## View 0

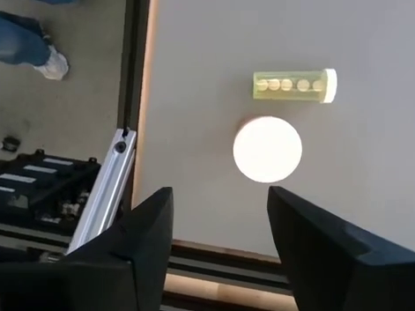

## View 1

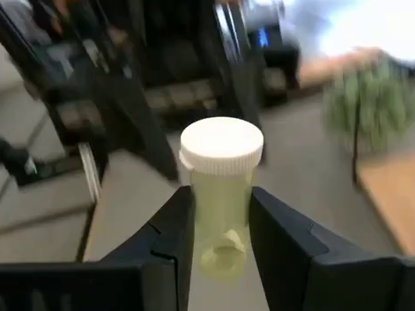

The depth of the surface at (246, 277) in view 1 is 441 mm.
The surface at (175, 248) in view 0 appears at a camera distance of 278 mm.
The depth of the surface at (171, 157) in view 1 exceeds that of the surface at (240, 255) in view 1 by 51 mm.
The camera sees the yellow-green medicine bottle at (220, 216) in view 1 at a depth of 97 mm.
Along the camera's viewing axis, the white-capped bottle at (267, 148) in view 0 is 190 mm out.
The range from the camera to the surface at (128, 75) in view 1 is 181 mm.
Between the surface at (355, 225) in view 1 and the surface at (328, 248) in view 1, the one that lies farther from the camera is the surface at (355, 225) in view 1.
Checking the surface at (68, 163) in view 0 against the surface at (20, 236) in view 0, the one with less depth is the surface at (20, 236) in view 0.
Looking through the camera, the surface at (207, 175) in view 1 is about 88 mm away.
